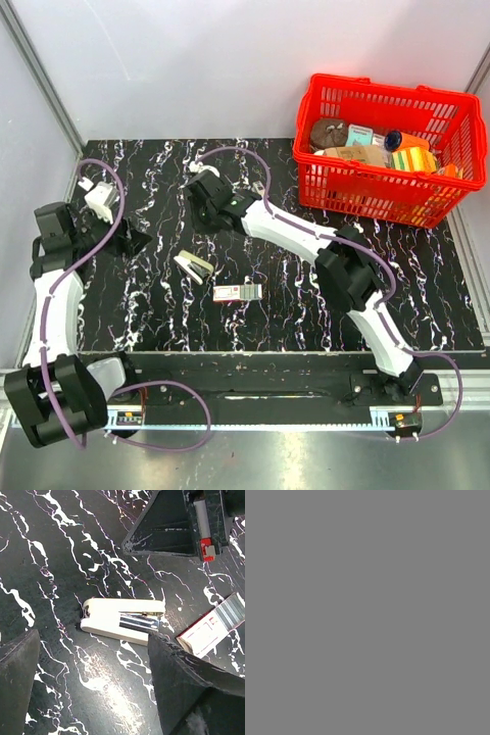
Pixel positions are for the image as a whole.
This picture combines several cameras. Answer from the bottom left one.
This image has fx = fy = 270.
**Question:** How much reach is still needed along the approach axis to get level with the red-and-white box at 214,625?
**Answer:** Around 13.3 cm to go.

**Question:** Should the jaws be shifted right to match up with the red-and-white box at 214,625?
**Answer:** Yes.

